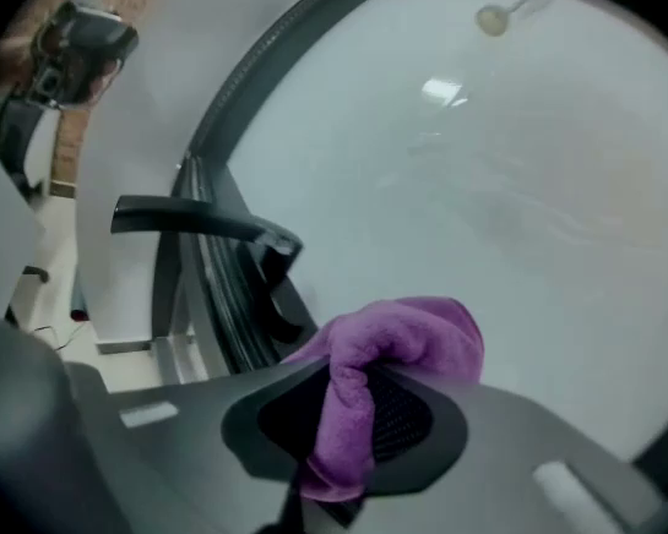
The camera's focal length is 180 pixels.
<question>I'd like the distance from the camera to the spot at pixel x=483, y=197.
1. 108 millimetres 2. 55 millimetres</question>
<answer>1</answer>
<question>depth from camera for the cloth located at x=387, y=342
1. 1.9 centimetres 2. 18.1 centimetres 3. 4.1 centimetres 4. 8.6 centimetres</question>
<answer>4</answer>
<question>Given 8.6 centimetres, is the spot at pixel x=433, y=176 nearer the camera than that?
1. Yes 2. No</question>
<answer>2</answer>
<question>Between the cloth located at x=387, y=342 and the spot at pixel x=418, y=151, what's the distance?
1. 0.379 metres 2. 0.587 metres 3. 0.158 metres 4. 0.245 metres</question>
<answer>3</answer>
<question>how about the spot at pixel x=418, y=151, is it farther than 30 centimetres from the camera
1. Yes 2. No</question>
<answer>2</answer>
